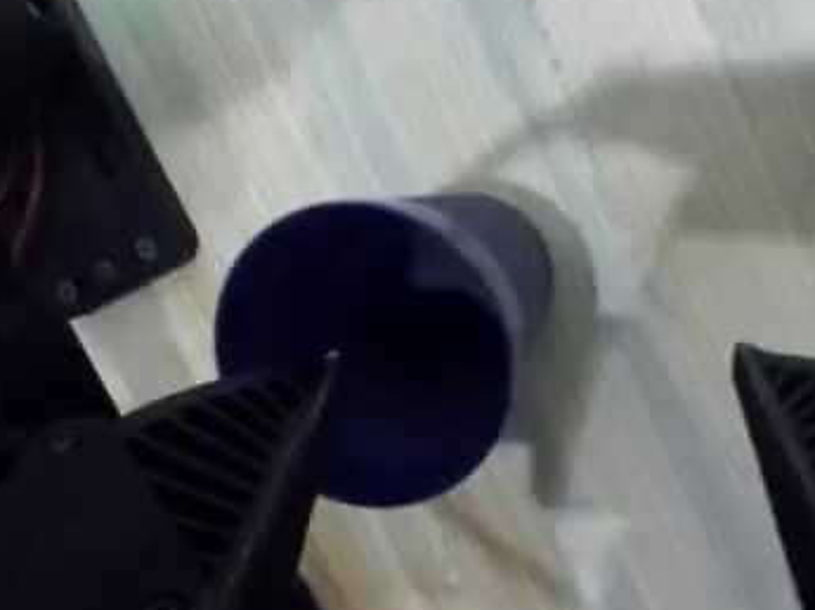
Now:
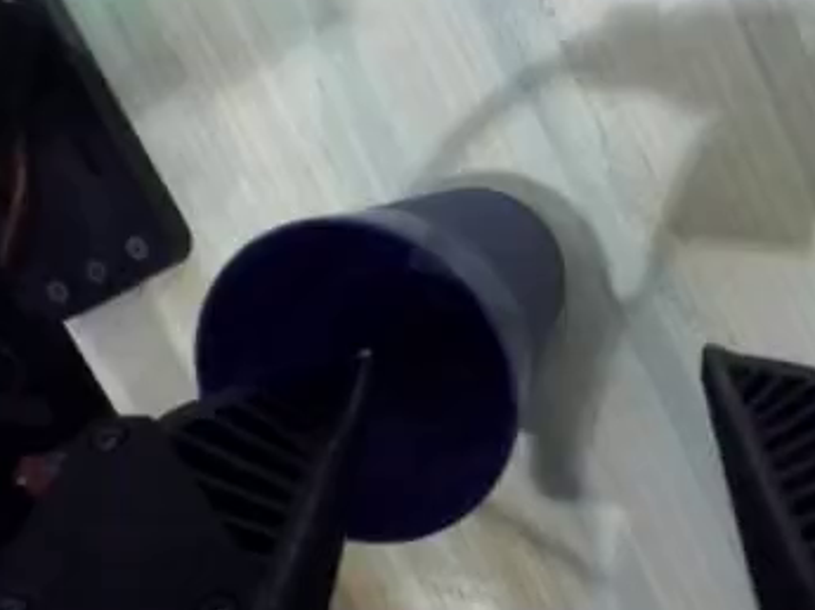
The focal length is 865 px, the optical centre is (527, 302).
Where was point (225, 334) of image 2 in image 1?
[241, 320]
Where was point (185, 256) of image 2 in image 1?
[191, 258]
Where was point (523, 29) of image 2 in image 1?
[517, 49]
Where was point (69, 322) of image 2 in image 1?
[75, 322]
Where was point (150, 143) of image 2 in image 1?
[161, 149]
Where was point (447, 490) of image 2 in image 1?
[444, 459]
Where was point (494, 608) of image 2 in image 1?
[480, 602]
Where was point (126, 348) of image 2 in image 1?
[127, 348]
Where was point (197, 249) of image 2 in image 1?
[203, 251]
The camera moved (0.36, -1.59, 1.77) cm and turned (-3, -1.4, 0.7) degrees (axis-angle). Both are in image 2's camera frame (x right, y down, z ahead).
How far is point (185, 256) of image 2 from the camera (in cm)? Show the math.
Match in image 1: (191, 258)
Lens distortion: small
With the camera's turn undone = (191, 258) rotated by (3, 1.4, -0.7) degrees = (213, 217)
Disparity in y = 217 - 256 = -39 px
Pixels from centre = 217 - 302 = -85 px
Depth = (focal length * move down - pixels from centre * move ahead) / disparity = (865 * (-1.59) - (-85) * 1.77) / (-39) = (-1375.35 - (-150.45)) / (-39) = -1224.9 / (-39) = 31.4 cm
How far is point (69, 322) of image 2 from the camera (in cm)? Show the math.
Match in image 1: (75, 322)
Lens distortion: small
With the camera's turn undone = (75, 322) rotated by (3, 1.4, -0.7) degrees = (102, 282)
Disparity in y = 282 - 322 = -40 px
Pixels from centre = 282 - 302 = -20 px
Depth = (focal length * move down - pixels from centre * move ahead) / disparity = (865 * (-1.59) - (-20) * 1.77) / (-40) = (-1375.35 - (-35.4)) / (-40) = -1339.95 / (-40) = 33.5 cm
